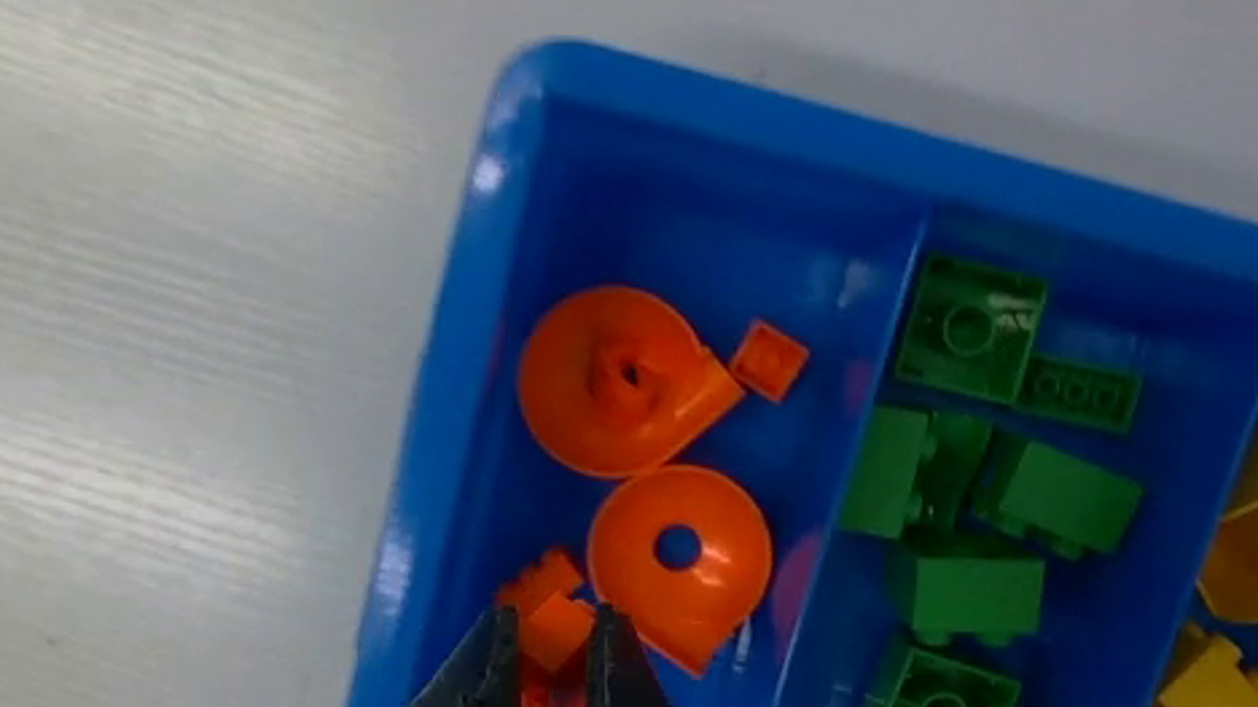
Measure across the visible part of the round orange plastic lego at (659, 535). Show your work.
Physical size ≈ 4.8 cm
Opposite edges: (610, 494), (750, 612)
Size in the image = √((750 - 610)² + (612 - 494)²) = 183 px
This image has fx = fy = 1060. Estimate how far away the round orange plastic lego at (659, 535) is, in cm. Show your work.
Depth = focal length × physical size / size in the image = 1060 × 4.8 / 183 = 27.8 cm
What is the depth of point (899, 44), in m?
0.272
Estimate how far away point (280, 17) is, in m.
0.270
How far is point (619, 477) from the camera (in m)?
0.276
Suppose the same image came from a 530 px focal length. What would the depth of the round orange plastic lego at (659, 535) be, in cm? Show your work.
Depth = focal length × physical size / size in the image = 530 × 4.8 / 183 = 13.9 cm
